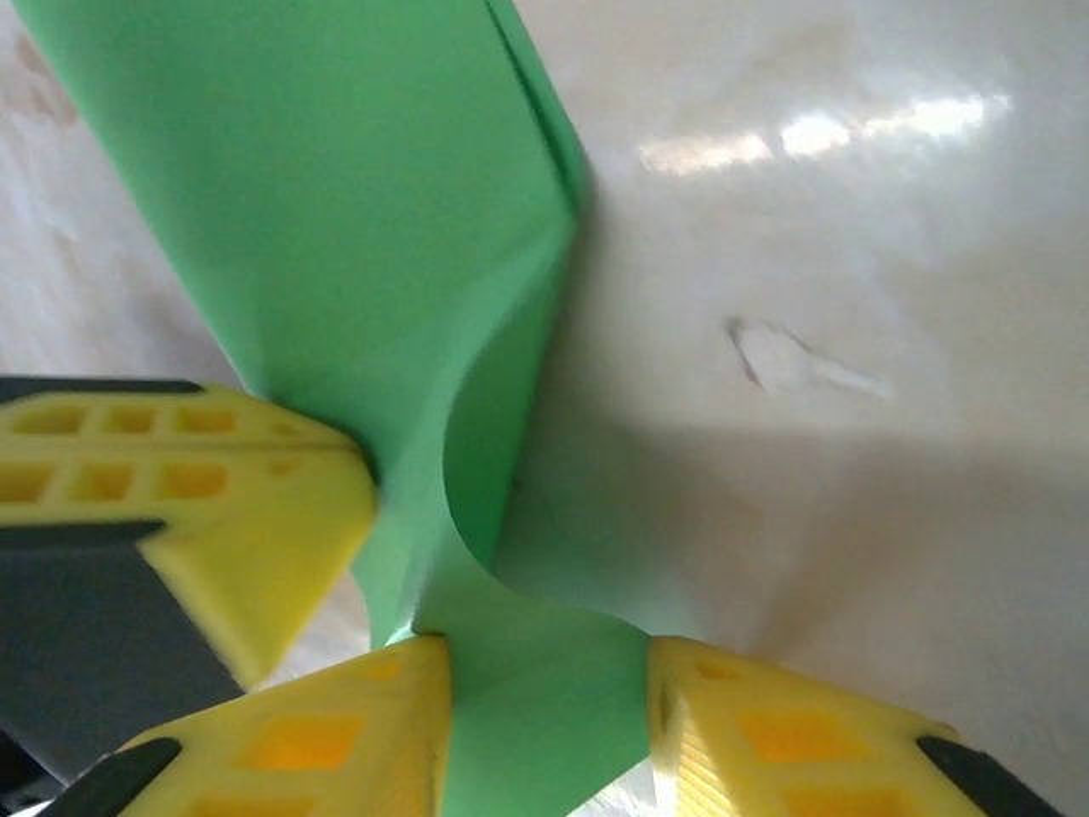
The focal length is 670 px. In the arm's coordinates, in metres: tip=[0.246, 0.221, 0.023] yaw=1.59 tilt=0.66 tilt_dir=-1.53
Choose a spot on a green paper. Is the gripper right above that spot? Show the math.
Green paper: pixel (393, 222)
Spot straight below the gripper: (562, 655)
Gap right in the picture ≈ -0.038 m
Gap up in the picture ≈ 0.055 m
Picture right, in the arm's axes = (cos(yaw), sin(yaw)) = (cos(1.59), sin(1.59)) = (-0.019, 1.000)
Picture up, in the arm's axes = (-sin(yaw), cos(yaw)) = (-1.000, -0.019)
Move = gap right × picture right + gap up × picture up = -0.038 × (-0.019, 1.000) + 0.055 × (-1.000, -0.019) = (-0.054, -0.039) m
Target = tip + move = (0.246, 0.221) + (-0.054, -0.039) = (0.192, 0.182) m
Distance to move = √((-0.054)² + (-0.039)²) = 0.067 m
Lined up (within 0.02 m)? 0.067 ≥ 0.02, so no
